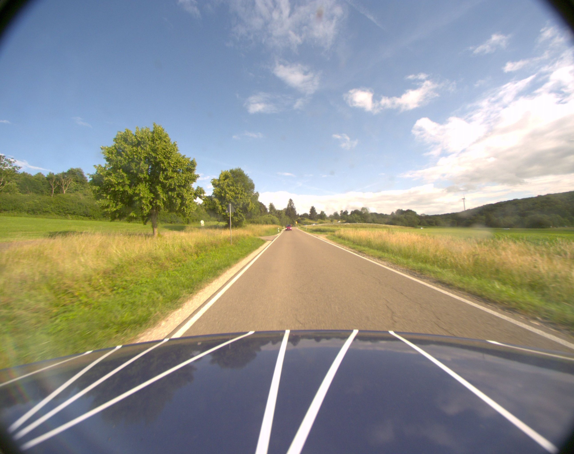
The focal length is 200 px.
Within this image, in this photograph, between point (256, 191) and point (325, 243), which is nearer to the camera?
point (325, 243)

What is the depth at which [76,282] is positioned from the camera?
4455 mm

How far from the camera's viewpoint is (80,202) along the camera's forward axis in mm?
44137

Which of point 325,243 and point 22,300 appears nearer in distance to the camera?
point 22,300

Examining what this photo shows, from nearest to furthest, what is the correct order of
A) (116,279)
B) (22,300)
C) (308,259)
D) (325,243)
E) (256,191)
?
(22,300), (116,279), (308,259), (325,243), (256,191)

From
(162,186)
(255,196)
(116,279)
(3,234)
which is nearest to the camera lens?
(116,279)

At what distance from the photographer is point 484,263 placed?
5.90m

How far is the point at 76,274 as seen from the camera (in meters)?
5.30

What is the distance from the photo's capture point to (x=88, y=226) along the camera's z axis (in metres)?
30.9

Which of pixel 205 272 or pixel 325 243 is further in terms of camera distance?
pixel 325 243

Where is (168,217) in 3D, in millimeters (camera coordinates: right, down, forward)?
(-35182, -3351, 59446)

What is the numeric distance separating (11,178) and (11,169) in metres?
3.09

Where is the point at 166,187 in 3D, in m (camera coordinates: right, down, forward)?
(-9.74, -3.34, 16.17)

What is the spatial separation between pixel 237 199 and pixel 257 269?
101ft

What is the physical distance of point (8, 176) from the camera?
46601 millimetres

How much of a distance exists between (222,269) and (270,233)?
2829 cm

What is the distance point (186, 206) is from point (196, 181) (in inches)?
89.9

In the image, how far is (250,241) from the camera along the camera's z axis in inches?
805

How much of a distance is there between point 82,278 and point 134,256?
2.67 meters

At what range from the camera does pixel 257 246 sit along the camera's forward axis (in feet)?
52.4

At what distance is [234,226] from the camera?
147 feet

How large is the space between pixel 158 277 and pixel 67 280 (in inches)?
93.1

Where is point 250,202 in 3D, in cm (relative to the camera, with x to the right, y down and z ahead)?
(-677, -476, 3644)
